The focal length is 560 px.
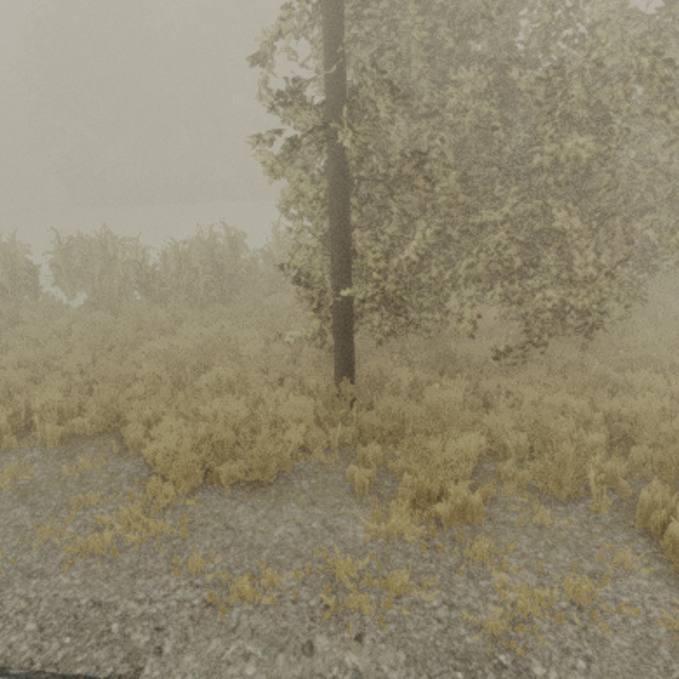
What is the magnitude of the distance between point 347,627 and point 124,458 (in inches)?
148

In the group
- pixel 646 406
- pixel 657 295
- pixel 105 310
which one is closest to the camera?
pixel 646 406

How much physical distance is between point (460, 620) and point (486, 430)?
2793 millimetres

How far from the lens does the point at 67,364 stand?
9.09 metres

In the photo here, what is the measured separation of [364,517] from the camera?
5.66 meters

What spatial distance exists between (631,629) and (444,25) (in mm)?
7403

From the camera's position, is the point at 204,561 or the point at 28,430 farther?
the point at 28,430

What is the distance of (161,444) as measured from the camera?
6.22 meters

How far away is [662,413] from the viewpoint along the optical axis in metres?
7.13

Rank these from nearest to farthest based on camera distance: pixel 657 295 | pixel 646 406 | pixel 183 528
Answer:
pixel 183 528
pixel 646 406
pixel 657 295

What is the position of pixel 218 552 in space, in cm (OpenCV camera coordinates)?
(-117, 204, 516)

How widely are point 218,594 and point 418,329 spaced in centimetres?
541

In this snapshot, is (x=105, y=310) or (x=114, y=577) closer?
(x=114, y=577)

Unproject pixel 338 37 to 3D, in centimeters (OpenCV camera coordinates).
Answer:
(-5, -348, 658)

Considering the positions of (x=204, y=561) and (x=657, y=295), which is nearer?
(x=204, y=561)

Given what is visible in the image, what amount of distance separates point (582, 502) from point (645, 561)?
86 centimetres

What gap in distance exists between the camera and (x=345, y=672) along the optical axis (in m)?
3.98

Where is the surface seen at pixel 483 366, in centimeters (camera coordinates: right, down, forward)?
(214, 43, 883)

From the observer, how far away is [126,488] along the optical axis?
6.15m

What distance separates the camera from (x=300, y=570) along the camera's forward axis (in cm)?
496
